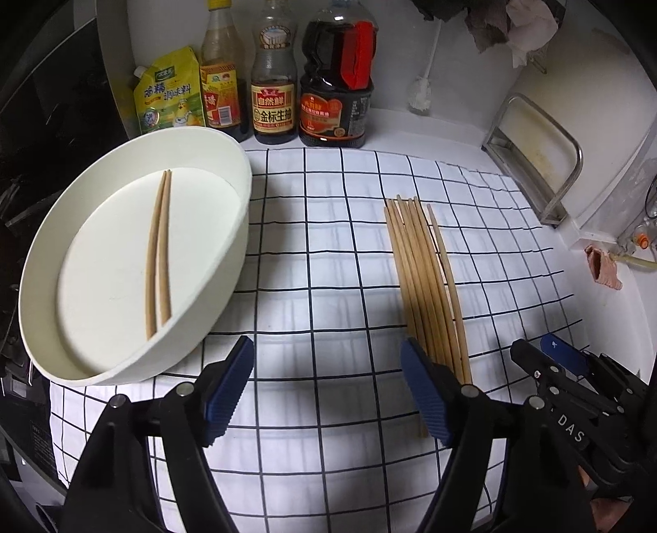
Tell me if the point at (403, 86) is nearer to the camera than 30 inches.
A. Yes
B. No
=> A
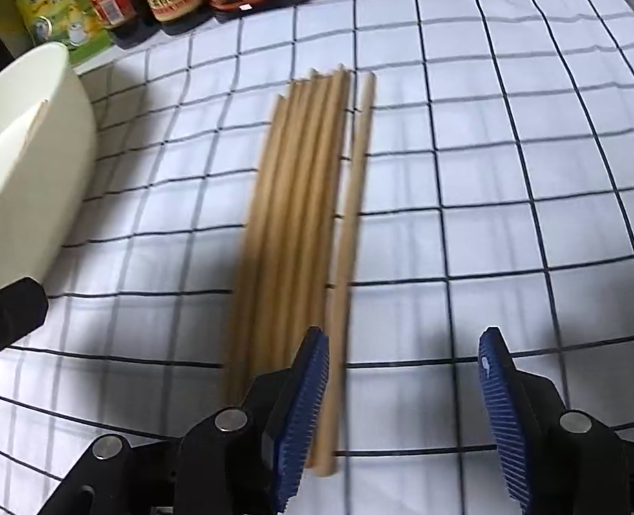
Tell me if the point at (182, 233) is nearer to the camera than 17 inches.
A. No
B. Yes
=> B
